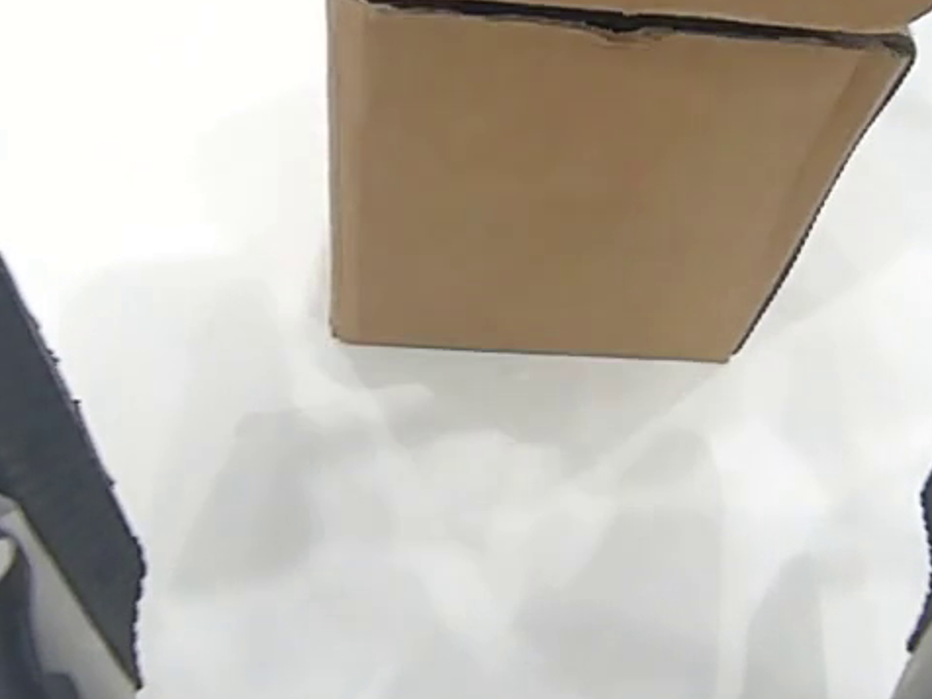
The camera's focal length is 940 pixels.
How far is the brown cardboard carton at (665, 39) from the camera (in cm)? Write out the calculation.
Real span ≈ 8.3 cm
Endpoints: (329, 22), (912, 53)
Apparent span = sqrt((912 - 329)^2 + (53 - 22)^2) = 584 px
Depth = focal length * real span / apparent span = 940 * 8.3 / 584 = 13.4 cm
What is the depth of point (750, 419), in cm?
18.5
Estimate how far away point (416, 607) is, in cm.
15.7
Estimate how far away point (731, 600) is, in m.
0.164
